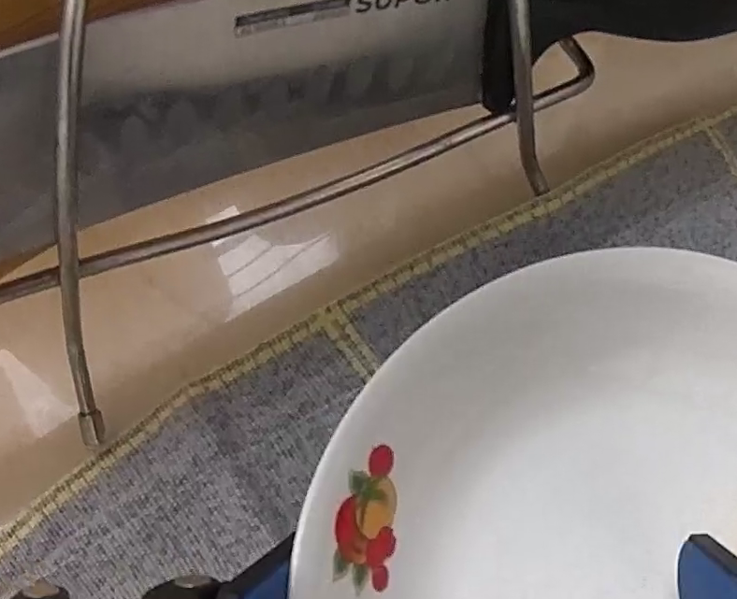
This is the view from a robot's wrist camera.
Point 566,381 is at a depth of 15.5 cm.
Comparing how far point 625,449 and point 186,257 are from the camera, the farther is point 186,257.
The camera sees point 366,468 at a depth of 13.8 cm.
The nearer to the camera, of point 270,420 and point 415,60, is point 415,60.
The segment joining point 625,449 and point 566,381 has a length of 2.2 cm.
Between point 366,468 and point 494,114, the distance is 9.5 cm.
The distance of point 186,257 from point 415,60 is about 8.7 cm.
